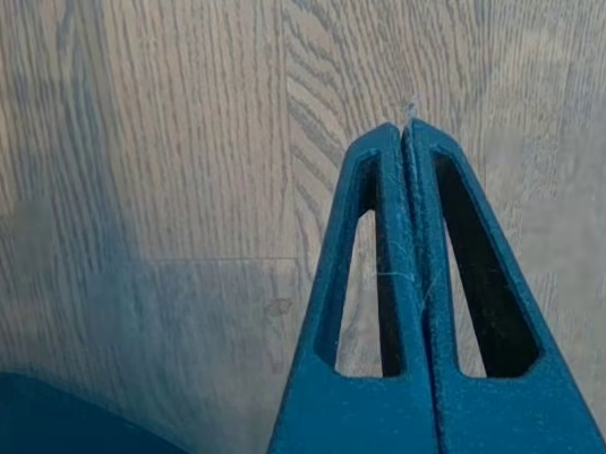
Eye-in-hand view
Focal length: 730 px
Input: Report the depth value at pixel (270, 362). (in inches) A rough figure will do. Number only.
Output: 22
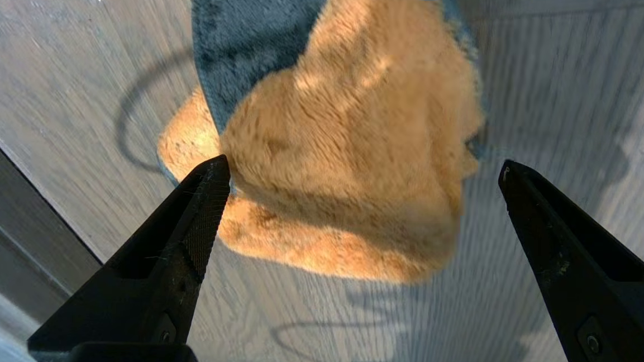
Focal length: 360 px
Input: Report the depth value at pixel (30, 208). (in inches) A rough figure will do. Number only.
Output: 9
